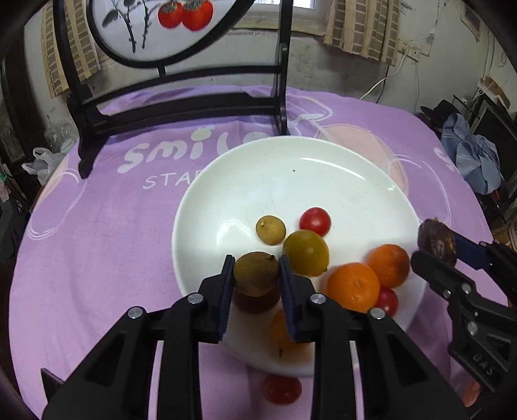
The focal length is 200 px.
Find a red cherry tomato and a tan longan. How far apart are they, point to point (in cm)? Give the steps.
Red cherry tomato: at (315, 221), depth ≈ 17.2 cm
Tan longan: at (270, 230), depth ≈ 16.9 cm
Difference in the image plane ≈ 4.1 cm
Depth difference = 17.2 - 16.9 = 0.3 cm
Straight-line distance = √(difference in the image plane² + depth difference²) = √(4.1² + 0.3²) = 4.1 cm
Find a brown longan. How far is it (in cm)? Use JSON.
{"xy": [256, 273], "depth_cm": 10.2}
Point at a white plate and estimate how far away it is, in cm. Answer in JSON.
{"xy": [291, 174], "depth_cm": 23.4}
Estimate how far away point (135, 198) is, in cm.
21.3
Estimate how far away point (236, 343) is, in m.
0.12
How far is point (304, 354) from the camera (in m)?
0.11
